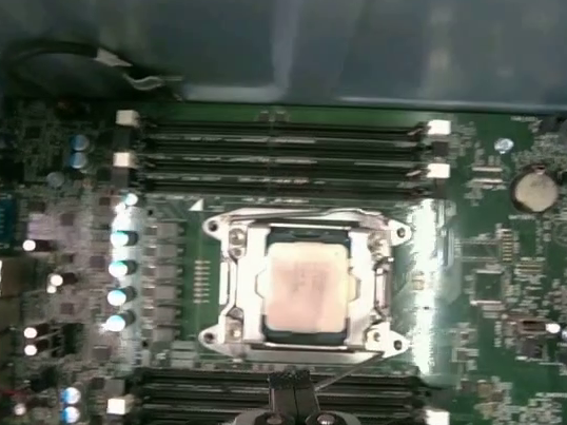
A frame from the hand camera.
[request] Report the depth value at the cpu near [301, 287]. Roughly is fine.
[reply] around 20 centimeters
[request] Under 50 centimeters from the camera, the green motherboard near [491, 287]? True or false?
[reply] true
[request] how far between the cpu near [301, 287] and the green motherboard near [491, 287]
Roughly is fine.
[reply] around 10 centimeters
